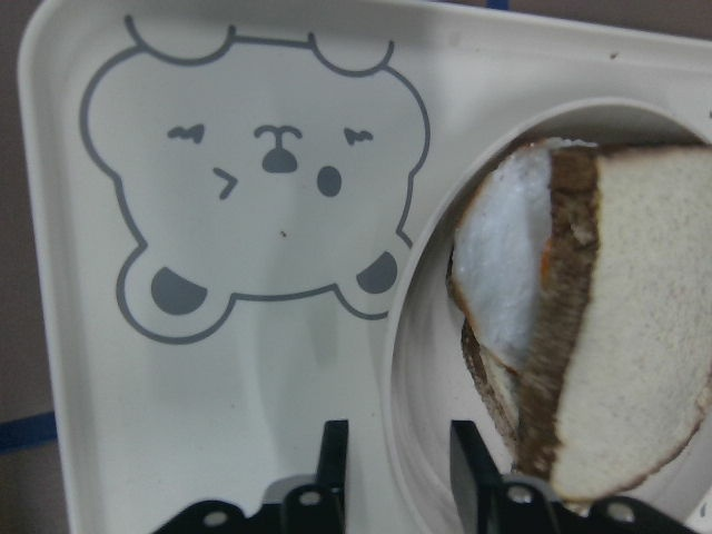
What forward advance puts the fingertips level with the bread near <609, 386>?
approximately 0.025 m

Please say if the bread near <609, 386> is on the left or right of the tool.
right

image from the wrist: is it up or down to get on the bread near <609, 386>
up

